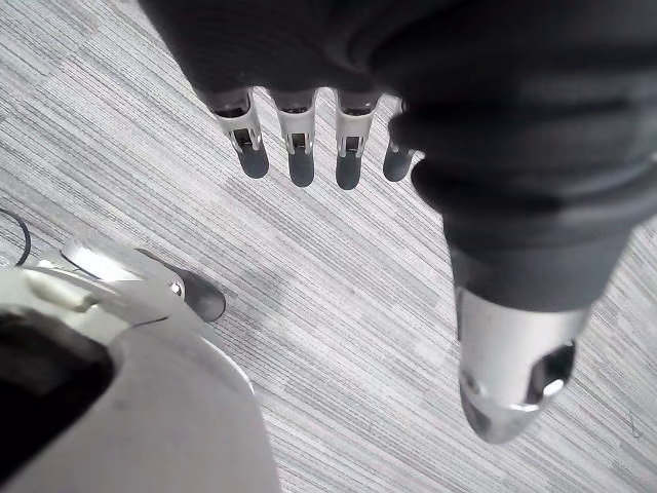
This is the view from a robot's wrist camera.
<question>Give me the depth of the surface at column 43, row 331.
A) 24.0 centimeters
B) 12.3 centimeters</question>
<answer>B</answer>
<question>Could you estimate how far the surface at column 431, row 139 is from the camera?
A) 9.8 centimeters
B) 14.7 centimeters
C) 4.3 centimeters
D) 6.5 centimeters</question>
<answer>D</answer>
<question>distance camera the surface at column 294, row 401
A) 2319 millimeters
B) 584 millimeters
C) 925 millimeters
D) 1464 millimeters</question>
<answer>B</answer>
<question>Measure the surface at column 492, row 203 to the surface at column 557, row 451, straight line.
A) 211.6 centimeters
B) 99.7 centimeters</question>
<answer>B</answer>
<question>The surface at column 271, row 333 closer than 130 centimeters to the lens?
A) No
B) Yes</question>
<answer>B</answer>
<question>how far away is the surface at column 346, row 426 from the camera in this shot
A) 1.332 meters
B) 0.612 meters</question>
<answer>B</answer>
